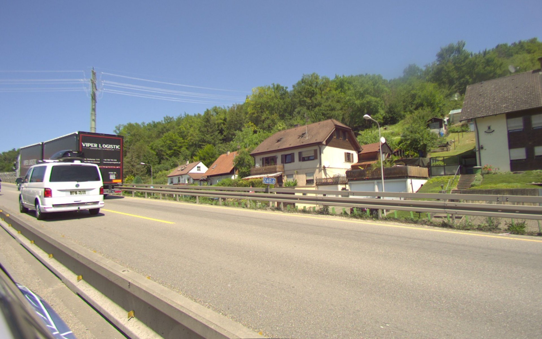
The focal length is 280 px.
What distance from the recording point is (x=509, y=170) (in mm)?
26332

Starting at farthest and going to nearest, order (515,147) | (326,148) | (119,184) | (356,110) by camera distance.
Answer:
1. (356,110)
2. (326,148)
3. (515,147)
4. (119,184)

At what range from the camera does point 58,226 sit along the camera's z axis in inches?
335

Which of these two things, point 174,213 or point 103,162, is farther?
point 174,213

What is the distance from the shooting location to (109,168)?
30.1ft

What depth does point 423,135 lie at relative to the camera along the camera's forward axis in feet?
124

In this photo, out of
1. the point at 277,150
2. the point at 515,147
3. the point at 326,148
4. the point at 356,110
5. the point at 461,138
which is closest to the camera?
the point at 515,147

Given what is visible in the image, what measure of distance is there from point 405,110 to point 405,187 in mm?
51359

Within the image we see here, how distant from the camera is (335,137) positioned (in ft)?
119

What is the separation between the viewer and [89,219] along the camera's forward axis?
391 inches

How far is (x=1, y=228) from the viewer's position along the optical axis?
7742mm

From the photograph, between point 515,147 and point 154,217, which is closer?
point 154,217

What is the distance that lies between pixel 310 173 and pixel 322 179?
1861 mm

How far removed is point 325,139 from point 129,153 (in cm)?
2267

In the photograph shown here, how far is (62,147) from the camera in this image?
60.5ft

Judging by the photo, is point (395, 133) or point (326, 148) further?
point (395, 133)

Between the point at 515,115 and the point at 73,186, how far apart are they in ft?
113

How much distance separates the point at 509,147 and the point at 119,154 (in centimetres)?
3302

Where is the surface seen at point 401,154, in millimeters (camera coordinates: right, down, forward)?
(19497, -2011, 40658)

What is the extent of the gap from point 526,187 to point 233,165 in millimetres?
34966

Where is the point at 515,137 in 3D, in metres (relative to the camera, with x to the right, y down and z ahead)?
(23.05, -2.83, 26.11)

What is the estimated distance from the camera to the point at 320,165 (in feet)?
111

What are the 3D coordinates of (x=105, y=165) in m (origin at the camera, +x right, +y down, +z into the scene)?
(-5.22, -0.11, 9.09)
